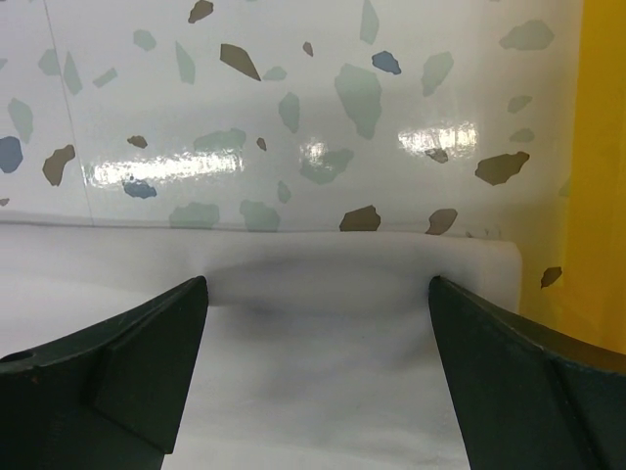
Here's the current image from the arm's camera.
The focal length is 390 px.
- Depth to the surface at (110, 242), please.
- About 16.3 centimeters from the camera.
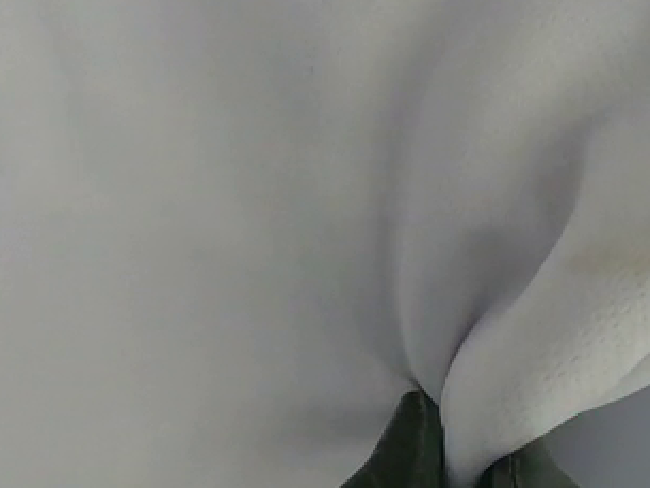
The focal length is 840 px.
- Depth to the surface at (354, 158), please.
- About 15.8 centimeters from the camera.
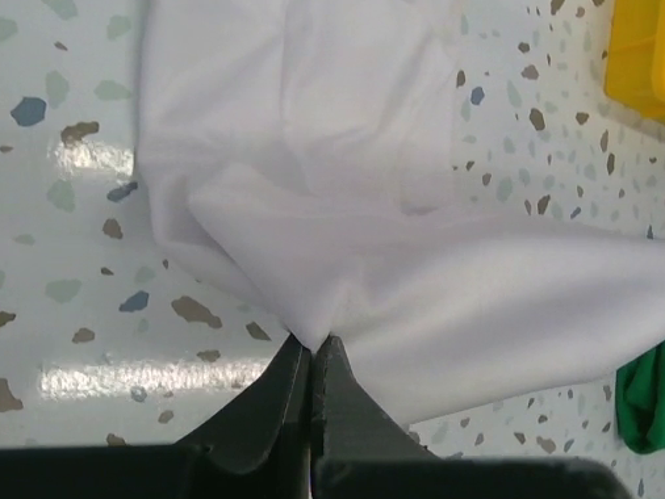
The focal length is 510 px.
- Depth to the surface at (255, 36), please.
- About 29.2 centimeters from the camera.
